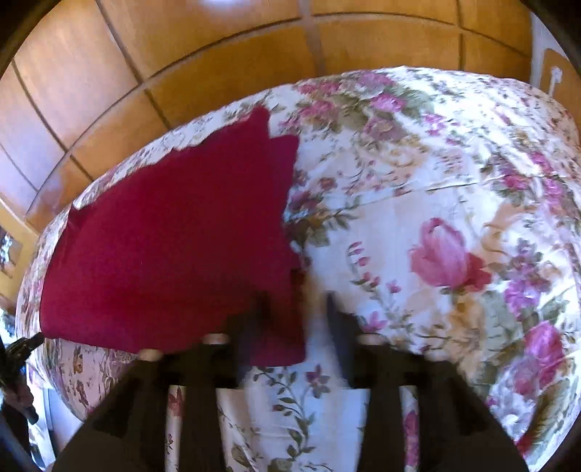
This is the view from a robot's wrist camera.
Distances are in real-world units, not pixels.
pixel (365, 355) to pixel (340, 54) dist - 49 cm
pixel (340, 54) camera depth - 32 cm
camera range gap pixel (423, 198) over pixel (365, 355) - 9 cm
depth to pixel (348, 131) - 24 cm
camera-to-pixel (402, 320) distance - 12 cm
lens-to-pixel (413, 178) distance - 18 cm
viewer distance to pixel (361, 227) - 16 cm
